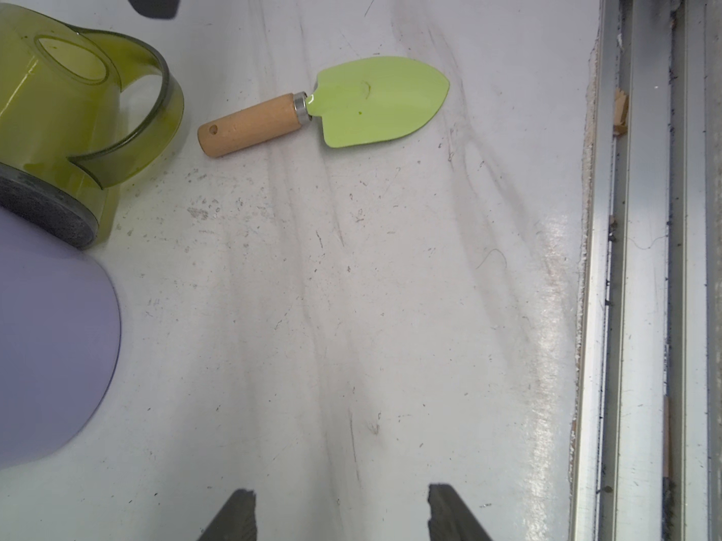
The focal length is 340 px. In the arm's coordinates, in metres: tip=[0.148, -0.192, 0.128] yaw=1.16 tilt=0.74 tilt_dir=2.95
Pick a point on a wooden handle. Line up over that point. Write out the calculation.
Wooden handle: pixel (270, 119)
Spot straight below the gripper: (366, 447)
Offset right in the image: about -0.059 m
Offset up in the image: about 0.208 m
Image right, in the arm's axes = (cos(yaw), sin(yaw)) = (cos(1.16), sin(1.16)) = (0.399, 0.917)
Image up, in the arm's axes = (-sin(yaw), cos(yaw)) = (-0.917, 0.399)
Move = offset right * image right + offset up * image up = -0.059 * (0.399, 0.917) + 0.208 * (-0.917, 0.399) = (-0.214, 0.029) m
New position = tip + move = (0.148, -0.192) + (-0.214, 0.029) = (-0.066, -0.163) m
Length of the move = sqrt((-0.214)^2 + 0.029^2) = 0.216 m
Lined up to begin with (within 0.02 m)? 0.216 >= 0.02, so no
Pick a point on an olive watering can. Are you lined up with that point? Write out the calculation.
Olive watering can: pixel (2, 107)
Spot straight below the gripper: (366, 447)
Offset right in the image: about -0.194 m
Offset up in the image: about 0.180 m
Image right, in the arm's axes = (cos(yaw), sin(yaw)) = (cos(1.16), sin(1.16)) = (0.399, 0.917)
Image up, in the arm's axes = (-sin(yaw), cos(yaw)) = (-0.917, 0.399)
Move = offset right * image right + offset up * image up = -0.194 * (0.399, 0.917) + 0.180 * (-0.917, 0.399) = (-0.242, -0.106) m
New position = tip + move = (0.148, -0.192) + (-0.242, -0.106) = (-0.094, -0.298) m
Length of the move = sqrt((-0.242)^2 + (-0.106)^2) = 0.264 m
Lined up (within 0.02 m)? 0.264 >= 0.02, so no
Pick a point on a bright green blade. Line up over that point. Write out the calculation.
Bright green blade: pixel (375, 98)
Spot straight below the gripper: (366, 447)
Offset right in the image: about 0.016 m
Offset up in the image: about 0.219 m
Image right, in the arm's axes = (cos(yaw), sin(yaw)) = (cos(1.16), sin(1.16)) = (0.399, 0.917)
Image up, in the arm's axes = (-sin(yaw), cos(yaw)) = (-0.917, 0.399)
Move = offset right * image right + offset up * image up = 0.016 * (0.399, 0.917) + 0.219 * (-0.917, 0.399) = (-0.194, 0.102) m
New position = tip + move = (0.148, -0.192) + (-0.194, 0.102) = (-0.046, -0.090) m
Length of the move = sqrt((-0.194)^2 + 0.102^2) = 0.219 m
Lined up to begin with (within 0.02 m)? 0.219 >= 0.02, so no
